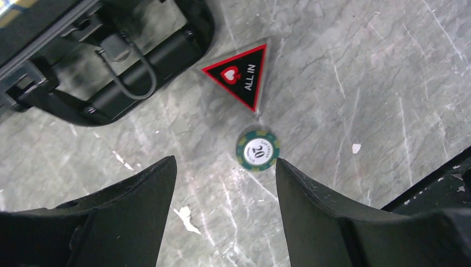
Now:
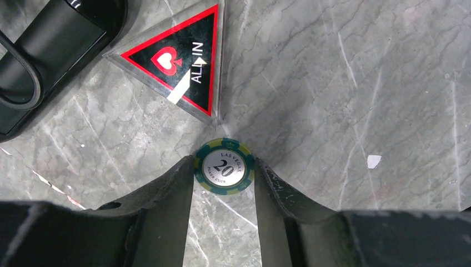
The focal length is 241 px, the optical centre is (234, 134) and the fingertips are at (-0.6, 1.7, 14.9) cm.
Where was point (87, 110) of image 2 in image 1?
[166, 106]
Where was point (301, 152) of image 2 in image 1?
[310, 140]
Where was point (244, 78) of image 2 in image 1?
[276, 89]
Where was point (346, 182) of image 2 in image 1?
[339, 163]
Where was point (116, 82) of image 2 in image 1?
[191, 87]
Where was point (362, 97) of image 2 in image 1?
[348, 104]
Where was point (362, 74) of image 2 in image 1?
[348, 90]
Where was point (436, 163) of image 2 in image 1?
[394, 150]
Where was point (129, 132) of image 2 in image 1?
[194, 123]
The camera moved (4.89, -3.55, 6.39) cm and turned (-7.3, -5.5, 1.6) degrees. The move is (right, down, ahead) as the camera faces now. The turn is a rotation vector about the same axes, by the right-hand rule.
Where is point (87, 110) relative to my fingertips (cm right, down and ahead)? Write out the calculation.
Same point in image 1: (166, 106)
Lens distortion: small
Without the rotation = (166, 106) rotated by (7.3, 5.5, -1.6) degrees = (188, 77)
Parallax in x = 188 - 87 = 101 px
Pixels from centre = 188 - 234 = -46 px
Depth = (focal length × move right - pixels from centre × move ahead) / parallax = (241 × 4.89 - (-46) × 6.39) / 101 = (1178.49 - (-293.94)) / 101 = 1472.43 / 101 = 14.6 cm
Right of the camera = (x - centre x) × depth / focal length = (87 - 234) × 14.6 / 241 = -8.9 cm
Down from the camera = (y - centre y) × depth / focal length = (110 - 134) × 14.6 / 241 = -1.5 cm
From the fingertips = (right, down, depth) - fingertips = (-8.9, -1.5, 14.6) - (-0.6, 1.7, 14.9) = (-8.3, -3.2, -0.3) cm
Between the fingers? no
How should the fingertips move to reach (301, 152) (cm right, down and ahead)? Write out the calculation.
Same point in image 1: (310, 140)
Lens distortion: small
Without the rotation = (310, 140) rotated by (7.3, 5.5, -1.6) degrees = (337, 106)
Parallax in y = 106 - 152 = -46 px
Pixels from centre = 106 - 134 = -28 px
Depth = (focal length × move down - pixels from centre × move ahead) / parallax = (241 × (-3.55) - (-28) × 6.39) / (-46) = (-855.55 - (-178.92)) / (-46) = -676.63 / (-46) = 14.7 cm
Right of the camera = (x - centre x) × depth / focal length = (301 - 234) × 14.7 / 241 = 4.1 cm
Down from the camera = (y - centre y) × depth / focal length = (152 - 134) × 14.7 / 241 = 1.1 cm
From the fingertips = (right, down, depth) - fingertips = (4.1, 1.1, 14.7) - (-0.6, 1.7, 14.9) = (4.7, -0.6, -0.2) cm
Between the fingers? maybe
